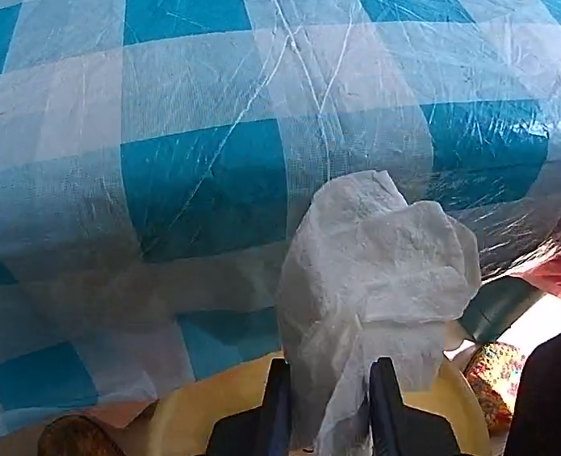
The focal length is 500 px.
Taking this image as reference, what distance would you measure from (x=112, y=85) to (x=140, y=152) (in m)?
0.039

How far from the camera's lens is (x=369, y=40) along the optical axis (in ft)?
0.667

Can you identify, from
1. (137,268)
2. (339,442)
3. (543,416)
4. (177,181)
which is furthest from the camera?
(543,416)

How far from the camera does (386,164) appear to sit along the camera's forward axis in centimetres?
17.5

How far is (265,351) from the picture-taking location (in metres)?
0.281

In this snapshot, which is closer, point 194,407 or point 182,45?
point 182,45

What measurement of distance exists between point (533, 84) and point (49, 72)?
0.208m

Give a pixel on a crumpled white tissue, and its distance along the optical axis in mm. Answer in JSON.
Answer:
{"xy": [378, 282], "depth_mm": 133}

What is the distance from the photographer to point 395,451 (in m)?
0.085

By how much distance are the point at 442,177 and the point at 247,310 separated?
0.113 m

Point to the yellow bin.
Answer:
(434, 403)

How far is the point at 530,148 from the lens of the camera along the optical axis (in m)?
0.184

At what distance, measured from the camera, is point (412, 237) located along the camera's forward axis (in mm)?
140

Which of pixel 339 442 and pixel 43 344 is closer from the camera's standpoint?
pixel 339 442

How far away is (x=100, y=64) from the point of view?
0.188 meters

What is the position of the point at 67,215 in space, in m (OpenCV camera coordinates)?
(-0.074, -0.005, 0.161)

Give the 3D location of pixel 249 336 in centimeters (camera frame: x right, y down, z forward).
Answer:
(-1.7, 5.8, 26.5)

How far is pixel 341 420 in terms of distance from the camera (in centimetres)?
10.9

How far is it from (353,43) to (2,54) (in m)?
0.159
